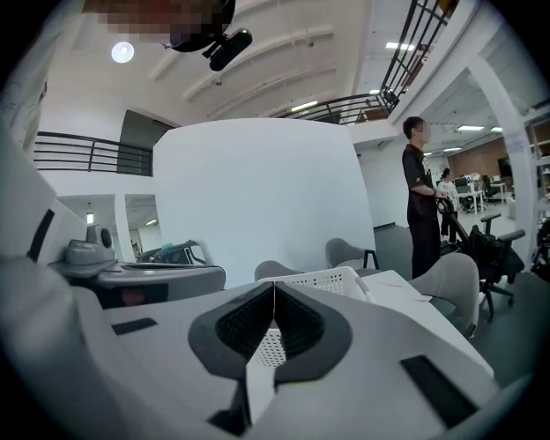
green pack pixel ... green pack not visible
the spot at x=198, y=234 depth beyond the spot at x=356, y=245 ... 72 centimeters
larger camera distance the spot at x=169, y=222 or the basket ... the spot at x=169, y=222
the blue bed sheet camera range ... not in view
